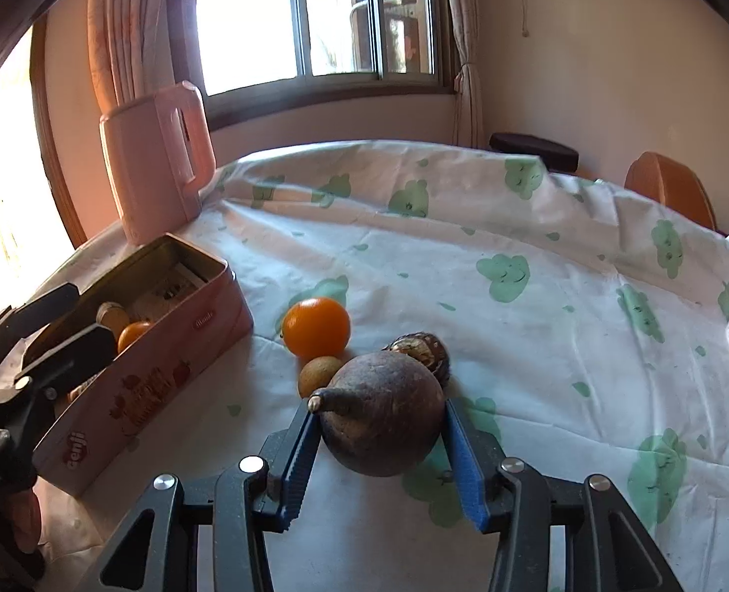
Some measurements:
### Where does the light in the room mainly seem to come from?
Bright daylight through the windows

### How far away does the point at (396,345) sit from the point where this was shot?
Somewhere near 5.8 in.

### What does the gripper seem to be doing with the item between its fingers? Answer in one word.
Grasping

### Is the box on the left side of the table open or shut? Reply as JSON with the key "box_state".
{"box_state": "open"}

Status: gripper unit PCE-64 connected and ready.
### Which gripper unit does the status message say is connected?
Unit PCE-64

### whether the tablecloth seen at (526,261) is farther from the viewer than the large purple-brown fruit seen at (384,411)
yes

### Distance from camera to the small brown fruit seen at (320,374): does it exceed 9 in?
no

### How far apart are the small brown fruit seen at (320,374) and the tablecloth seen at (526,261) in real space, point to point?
Best guess: 7.6 in.

